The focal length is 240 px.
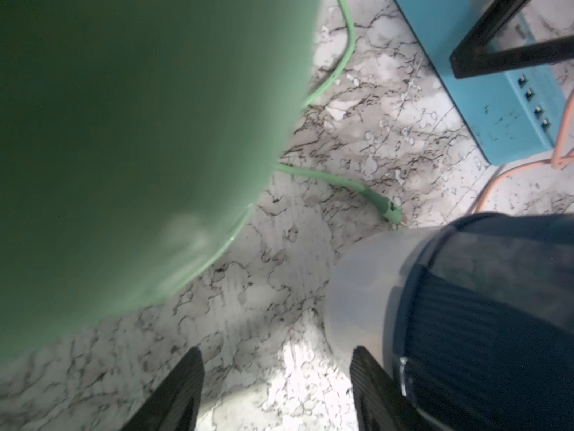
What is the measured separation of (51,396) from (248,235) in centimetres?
9.7

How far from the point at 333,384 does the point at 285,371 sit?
0.03 metres

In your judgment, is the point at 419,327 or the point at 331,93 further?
the point at 331,93

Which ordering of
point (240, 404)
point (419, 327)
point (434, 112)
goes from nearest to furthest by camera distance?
point (419, 327), point (240, 404), point (434, 112)

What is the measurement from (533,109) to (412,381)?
17.5 centimetres

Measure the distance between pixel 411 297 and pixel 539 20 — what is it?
284 millimetres

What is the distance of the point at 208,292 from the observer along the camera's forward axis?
0.11 meters

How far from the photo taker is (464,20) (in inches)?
5.77

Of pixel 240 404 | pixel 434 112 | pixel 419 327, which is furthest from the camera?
pixel 434 112

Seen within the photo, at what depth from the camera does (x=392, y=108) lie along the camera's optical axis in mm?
158

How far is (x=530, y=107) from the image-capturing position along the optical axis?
0.16 m

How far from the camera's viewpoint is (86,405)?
91 millimetres

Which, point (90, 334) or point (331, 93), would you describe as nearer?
point (90, 334)

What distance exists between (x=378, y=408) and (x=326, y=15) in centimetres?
17.5

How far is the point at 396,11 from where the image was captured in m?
0.16

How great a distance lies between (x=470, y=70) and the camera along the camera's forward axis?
14.9 centimetres

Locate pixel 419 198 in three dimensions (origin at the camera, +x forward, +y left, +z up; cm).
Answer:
(16.2, -8.4, 1.0)

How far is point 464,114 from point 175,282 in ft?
0.69

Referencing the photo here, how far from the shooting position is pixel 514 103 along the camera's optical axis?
15.9cm

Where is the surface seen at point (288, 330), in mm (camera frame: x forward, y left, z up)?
(124, 0, -55)

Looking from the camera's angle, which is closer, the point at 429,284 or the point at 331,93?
the point at 429,284

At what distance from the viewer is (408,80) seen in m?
0.16

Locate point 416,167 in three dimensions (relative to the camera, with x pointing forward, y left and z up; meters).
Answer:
(0.162, -0.082, 0.028)
